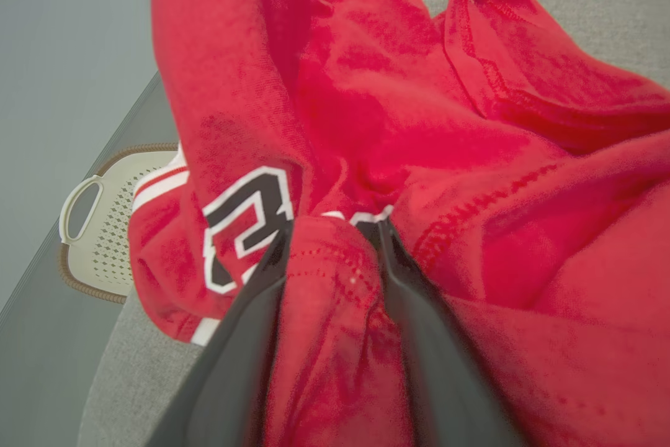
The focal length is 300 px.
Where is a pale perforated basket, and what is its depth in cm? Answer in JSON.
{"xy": [93, 250], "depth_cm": 49.7}
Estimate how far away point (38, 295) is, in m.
0.55
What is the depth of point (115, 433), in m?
0.14
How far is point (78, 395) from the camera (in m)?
0.47
